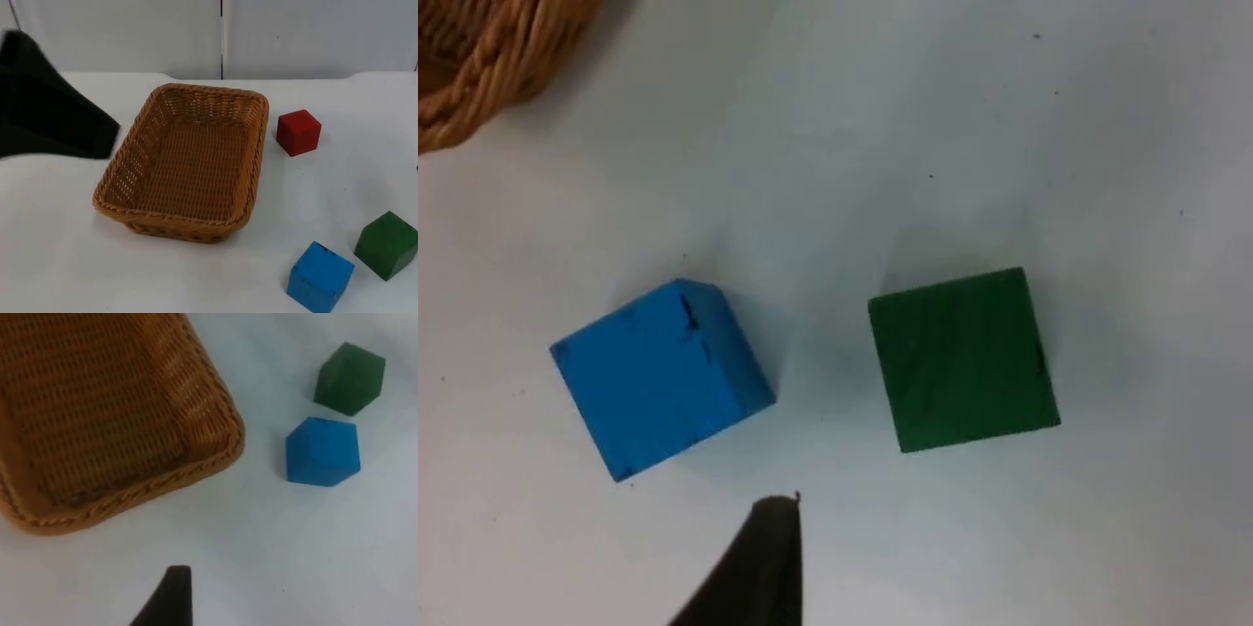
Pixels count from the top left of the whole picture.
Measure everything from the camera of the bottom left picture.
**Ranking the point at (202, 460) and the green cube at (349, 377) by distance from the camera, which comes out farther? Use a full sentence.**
Ranking the point at (202, 460) and the green cube at (349, 377) by depth, the farther comes out as the green cube at (349, 377).

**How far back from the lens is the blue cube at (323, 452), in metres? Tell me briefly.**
The depth of the blue cube at (323, 452) is 0.403 metres.

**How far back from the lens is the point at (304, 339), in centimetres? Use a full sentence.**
The point at (304, 339) lies at roughly 51.7 centimetres from the camera.

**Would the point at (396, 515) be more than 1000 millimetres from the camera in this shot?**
no

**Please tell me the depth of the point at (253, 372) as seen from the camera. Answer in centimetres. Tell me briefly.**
The point at (253, 372) sits 47.8 centimetres from the camera.

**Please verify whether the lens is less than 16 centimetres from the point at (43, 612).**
no

